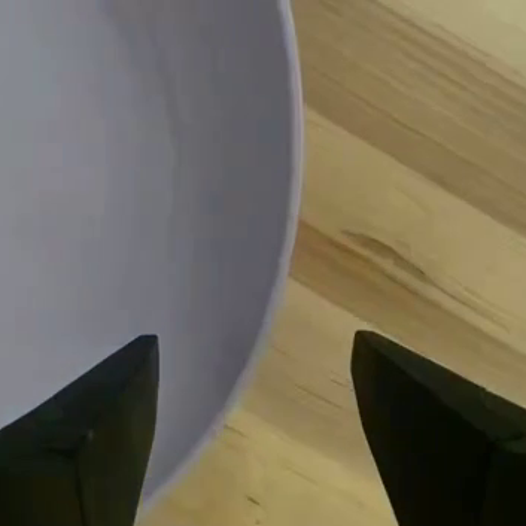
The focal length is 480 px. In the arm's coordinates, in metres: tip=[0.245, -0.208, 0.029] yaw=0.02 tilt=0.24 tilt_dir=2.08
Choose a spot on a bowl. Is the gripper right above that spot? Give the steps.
Bowl: at (12, 161)
Where the gripper would land: (255, 346)
Error right in the image ≈ -0.072 m
Error up in the image ≈ 0.045 m
Image right, in the arm's axes = (cos(yaw), sin(yaw)) = (cos(0.02), sin(0.02)) = (1.000, 0.020)
Image up, in the arm's axes = (-sin(yaw), cos(yaw)) = (-0.020, 1.000)
Move = error right × image right + error up × image up = -0.072 × (1.000, 0.020) + 0.045 × (-0.020, 1.000) = (-0.073, 0.044) m
Target = tip + move = (0.245, -0.208) + (-0.073, 0.044) = (0.172, -0.164) m
Length of the move = √((-0.073)² + 0.044²) = 0.085 m
Lined up (within 0.02 m)? 0.085 ≥ 0.02, so no
